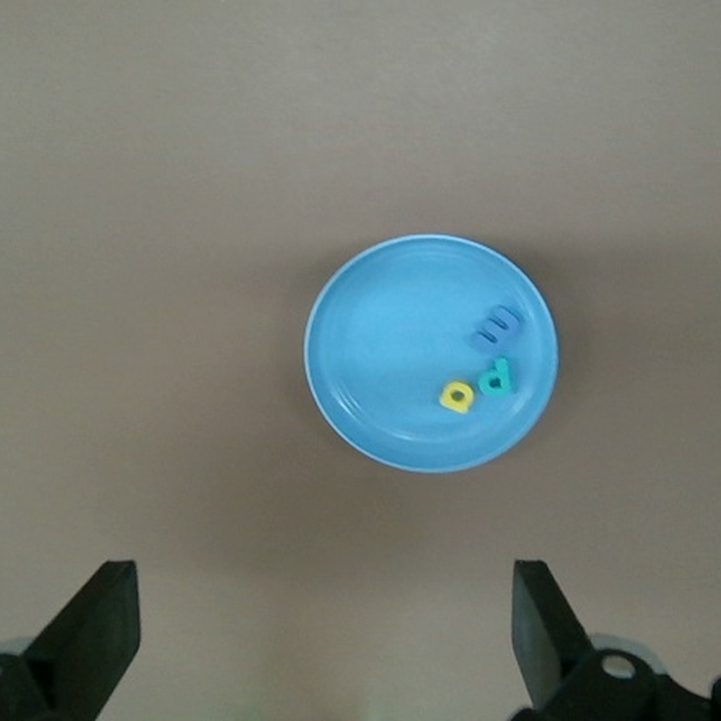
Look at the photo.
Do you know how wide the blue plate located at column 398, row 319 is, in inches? Around 7.7 inches.
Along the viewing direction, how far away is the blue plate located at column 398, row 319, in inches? Around 20.1 inches.
